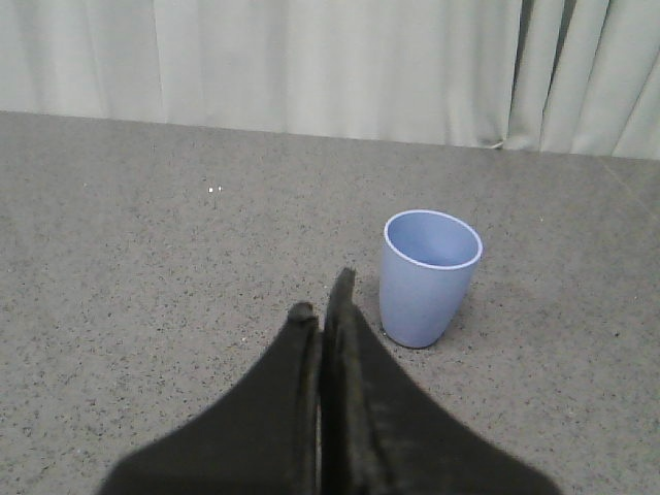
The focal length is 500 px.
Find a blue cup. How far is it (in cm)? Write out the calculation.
Position in the image: (431, 250)
Opposite edges: (424, 346), (435, 211)
Apparent span = sqrt((435 - 424)^2 + (346 - 211)^2) = 135 px
Real span: about 11.8 cm
Distance from the camera = focal length * real span / apparent span = 500 * 11.8 / 135 = 43.7 cm
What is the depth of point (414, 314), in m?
0.41
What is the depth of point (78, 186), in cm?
61.9
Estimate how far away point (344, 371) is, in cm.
9.0
